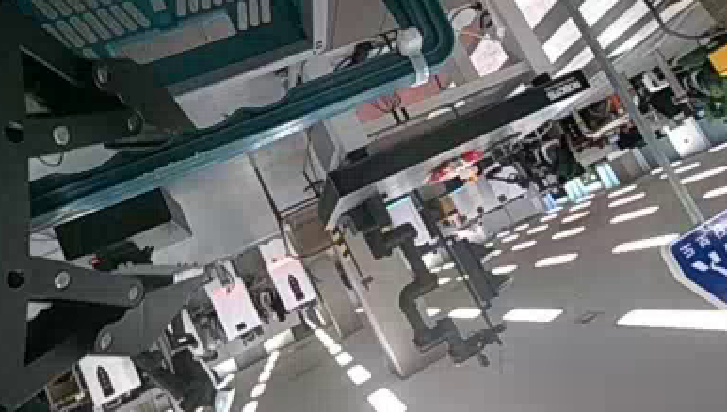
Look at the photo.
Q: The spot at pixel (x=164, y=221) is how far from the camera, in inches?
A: 92.7 in
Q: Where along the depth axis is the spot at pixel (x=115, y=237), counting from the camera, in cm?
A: 229.9 cm
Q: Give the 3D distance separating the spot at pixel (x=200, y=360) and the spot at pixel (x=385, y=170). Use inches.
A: 73.6 in
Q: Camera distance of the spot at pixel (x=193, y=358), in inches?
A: 90.8 in
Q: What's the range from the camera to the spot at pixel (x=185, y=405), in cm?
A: 211.7 cm
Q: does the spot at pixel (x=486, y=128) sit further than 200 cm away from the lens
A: no
